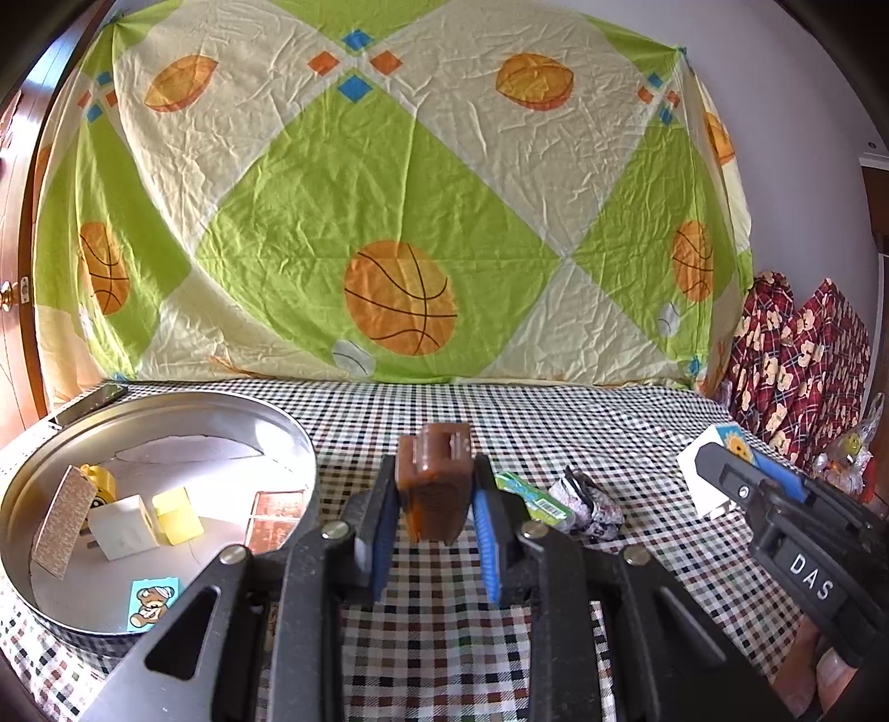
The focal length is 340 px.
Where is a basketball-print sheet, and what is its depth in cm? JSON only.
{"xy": [389, 222], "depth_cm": 40.5}
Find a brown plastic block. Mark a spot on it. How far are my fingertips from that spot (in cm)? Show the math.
Where the fingertips would meet: at (433, 468), depth ≈ 13.1 cm
Brown plastic block: at (435, 484), depth ≈ 10.4 cm
Ahead = object depth - fingertip depth = 10.4 - 13.1 = -2.7 cm
Right of the fingertips ≈ 0.0 cm
Down from the fingertips ≈ -0.2 cm
Total distance = √(ahead² + right² + down²) = √((-2.7)² + 0.0² + (-0.2)²) = 2.7 cm
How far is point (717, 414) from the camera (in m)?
0.457
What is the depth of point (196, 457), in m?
0.264
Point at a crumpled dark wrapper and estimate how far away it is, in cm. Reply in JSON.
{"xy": [589, 500], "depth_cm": 22.2}
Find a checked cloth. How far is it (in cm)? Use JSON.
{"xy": [556, 422], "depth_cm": 41.8}
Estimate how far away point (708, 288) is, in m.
0.494
